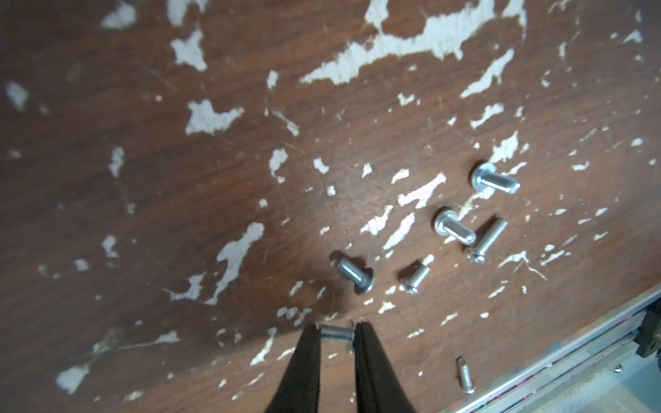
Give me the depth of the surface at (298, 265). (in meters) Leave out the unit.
0.089

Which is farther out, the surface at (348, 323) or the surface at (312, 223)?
surface at (348, 323)

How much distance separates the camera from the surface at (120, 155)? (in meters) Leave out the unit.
0.061

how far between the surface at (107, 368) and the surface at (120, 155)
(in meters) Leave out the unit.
0.072

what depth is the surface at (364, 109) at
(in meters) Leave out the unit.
0.075

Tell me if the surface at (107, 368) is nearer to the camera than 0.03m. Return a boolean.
false

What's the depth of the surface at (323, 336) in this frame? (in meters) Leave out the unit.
0.095

